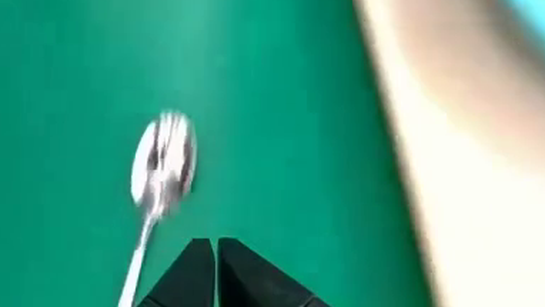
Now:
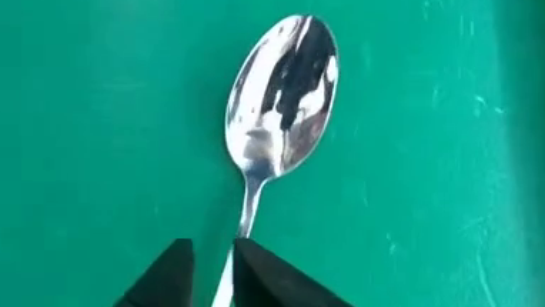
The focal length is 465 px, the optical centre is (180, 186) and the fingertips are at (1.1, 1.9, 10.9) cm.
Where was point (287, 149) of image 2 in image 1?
[166, 191]
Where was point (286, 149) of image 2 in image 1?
[166, 191]
